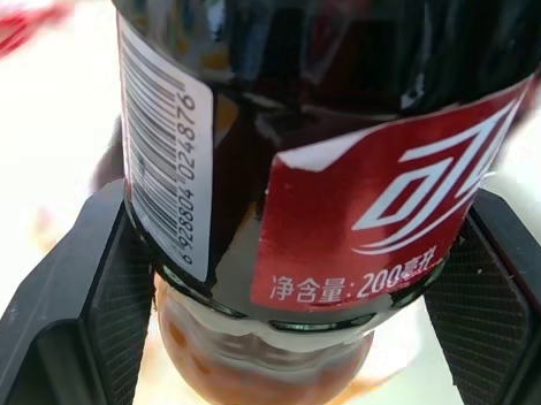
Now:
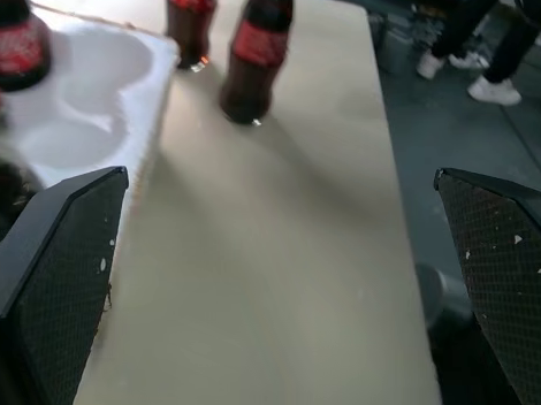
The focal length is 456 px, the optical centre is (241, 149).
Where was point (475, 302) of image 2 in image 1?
on the gripper
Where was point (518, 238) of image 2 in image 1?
on the gripper
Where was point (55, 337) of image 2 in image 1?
on the gripper
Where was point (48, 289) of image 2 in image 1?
on the gripper
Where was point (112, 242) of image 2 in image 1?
on the gripper
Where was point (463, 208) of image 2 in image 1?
on the gripper
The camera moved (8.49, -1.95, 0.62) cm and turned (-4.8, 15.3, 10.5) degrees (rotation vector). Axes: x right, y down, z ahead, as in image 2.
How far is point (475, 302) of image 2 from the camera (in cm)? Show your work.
Same point in image 1: it moves with the camera, so can't triangulate
Estimated depth: about 8.6 cm
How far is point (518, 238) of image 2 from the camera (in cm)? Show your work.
Same point in image 1: it moves with the camera, so can't triangulate
Estimated depth: about 7.4 cm
